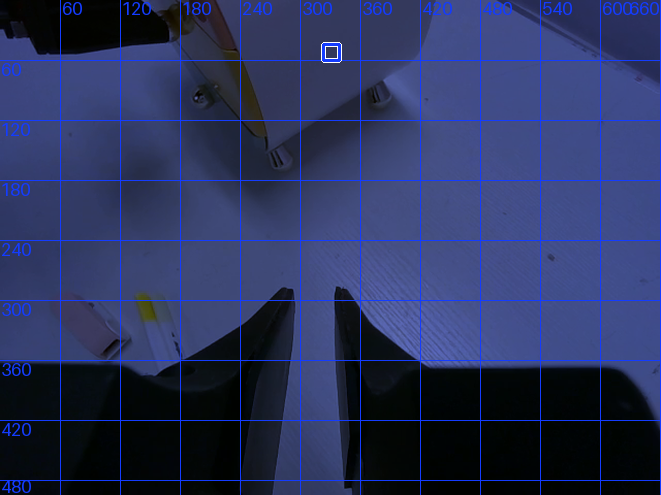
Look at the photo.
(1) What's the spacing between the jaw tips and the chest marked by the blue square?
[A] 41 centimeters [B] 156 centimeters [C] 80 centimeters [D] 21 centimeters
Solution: D
